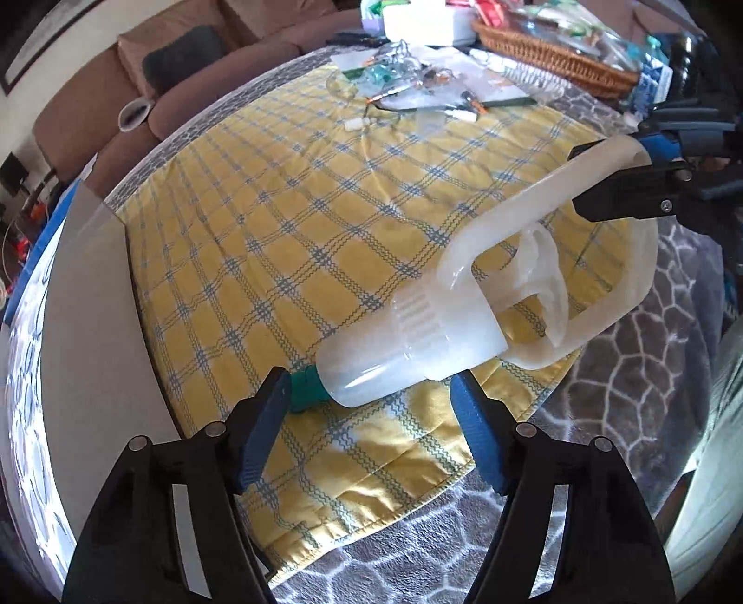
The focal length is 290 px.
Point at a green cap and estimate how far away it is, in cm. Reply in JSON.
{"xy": [307, 390], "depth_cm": 12.7}
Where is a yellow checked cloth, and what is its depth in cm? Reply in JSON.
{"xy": [325, 223], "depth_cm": 19.8}
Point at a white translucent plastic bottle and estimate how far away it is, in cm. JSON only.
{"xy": [409, 344], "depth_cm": 9.8}
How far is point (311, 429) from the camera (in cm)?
13.2
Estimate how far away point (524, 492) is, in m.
0.05
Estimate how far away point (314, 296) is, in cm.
17.1
